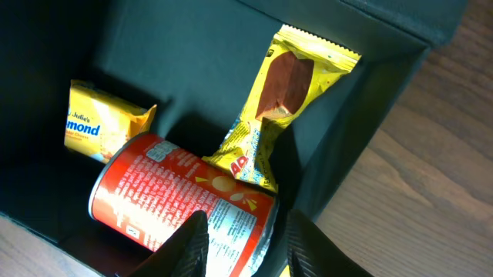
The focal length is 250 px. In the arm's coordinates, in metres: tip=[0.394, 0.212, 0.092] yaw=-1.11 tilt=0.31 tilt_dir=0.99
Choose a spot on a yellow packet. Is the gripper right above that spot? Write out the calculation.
Yellow packet: pixel (306, 61)
Going straight down, the gripper lands at: (260, 178)
Gap right in the image ≈ 0.026 m
Gap up in the image ≈ 0.070 m
Image right, in the arm's axes = (cos(yaw), sin(yaw)) = (cos(-1.11), sin(-1.11)) = (0.445, -0.896)
Image up, in the arm's axes = (-sin(yaw), cos(yaw)) = (0.896, 0.445)
Move = gap right * image right + gap up * image up = 0.026 * (0.445, -0.896) + 0.070 * (0.896, 0.445) = (0.074, 0.008) m
Target = tip + move = (0.394, 0.212) + (0.074, 0.008) = (0.468, 0.220) m
Distance to move = sqrt(0.074^2 + 0.008^2) = 0.074 m
Lined up (within 0.02 m)? 0.074 >= 0.02, so no
